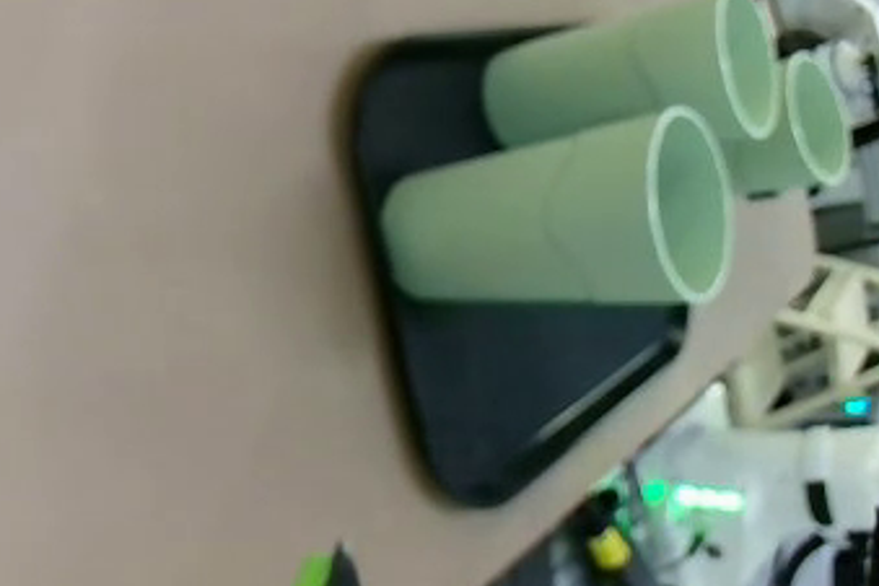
**Question:** Please work out how wide the mint-green cup @ (610, 213) is.
**Answer:** To grasp the mint-green cup @ (610, 213), the gripper must open about 7.3 cm.

